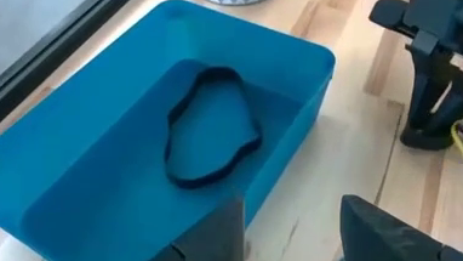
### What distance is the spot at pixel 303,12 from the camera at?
Along the camera's viewing axis, the spot at pixel 303,12 is 47.8 centimeters out.

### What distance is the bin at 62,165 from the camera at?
Along the camera's viewing axis, the bin at 62,165 is 35.3 centimeters out.

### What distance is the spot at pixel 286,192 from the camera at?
Along the camera's viewing axis, the spot at pixel 286,192 is 32.5 centimeters out.

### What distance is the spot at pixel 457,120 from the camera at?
Along the camera's viewing axis, the spot at pixel 457,120 is 32.4 centimeters out.

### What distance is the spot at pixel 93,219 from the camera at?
Along the camera's viewing axis, the spot at pixel 93,219 is 32.5 centimeters out.

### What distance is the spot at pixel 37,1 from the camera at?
Along the camera's viewing axis, the spot at pixel 37,1 is 213.1 centimeters out.

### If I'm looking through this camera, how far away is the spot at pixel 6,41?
The spot at pixel 6,41 lies at roughly 193.4 centimeters from the camera.

